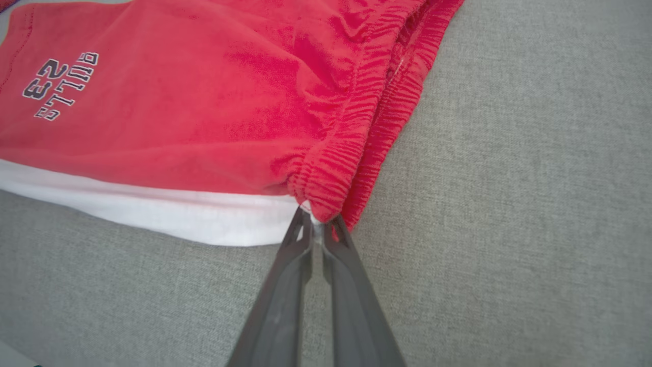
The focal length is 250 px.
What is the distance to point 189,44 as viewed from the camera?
15.2cm

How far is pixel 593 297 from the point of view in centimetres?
9.1

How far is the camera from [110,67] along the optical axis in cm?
15.7

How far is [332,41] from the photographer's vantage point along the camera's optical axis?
0.431 ft

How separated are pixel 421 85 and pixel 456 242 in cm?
7.9

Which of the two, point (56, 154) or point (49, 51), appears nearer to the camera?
point (56, 154)

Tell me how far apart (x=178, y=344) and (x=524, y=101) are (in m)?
0.200

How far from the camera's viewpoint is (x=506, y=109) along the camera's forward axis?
0.121 metres

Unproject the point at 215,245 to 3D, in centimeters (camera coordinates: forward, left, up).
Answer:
(11.8, 5.1, -3.0)

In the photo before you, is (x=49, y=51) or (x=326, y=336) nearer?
(x=326, y=336)

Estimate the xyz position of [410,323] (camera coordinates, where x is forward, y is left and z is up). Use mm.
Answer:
(97, -34, -55)

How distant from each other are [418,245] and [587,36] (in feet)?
0.536

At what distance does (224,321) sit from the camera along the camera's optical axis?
0.107 metres

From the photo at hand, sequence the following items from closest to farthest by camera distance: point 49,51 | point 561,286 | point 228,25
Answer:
point 561,286 → point 228,25 → point 49,51

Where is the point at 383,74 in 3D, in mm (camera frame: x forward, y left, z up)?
(119, -29, 52)

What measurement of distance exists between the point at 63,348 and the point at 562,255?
233 millimetres

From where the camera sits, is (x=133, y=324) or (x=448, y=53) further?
(x=448, y=53)

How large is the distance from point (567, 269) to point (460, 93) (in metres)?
0.091

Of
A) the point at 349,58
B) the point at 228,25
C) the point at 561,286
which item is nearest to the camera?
the point at 561,286

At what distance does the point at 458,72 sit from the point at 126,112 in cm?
18.9

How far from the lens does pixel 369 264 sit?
4.15 inches

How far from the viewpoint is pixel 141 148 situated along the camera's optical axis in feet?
0.438

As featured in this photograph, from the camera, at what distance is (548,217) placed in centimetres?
10.2
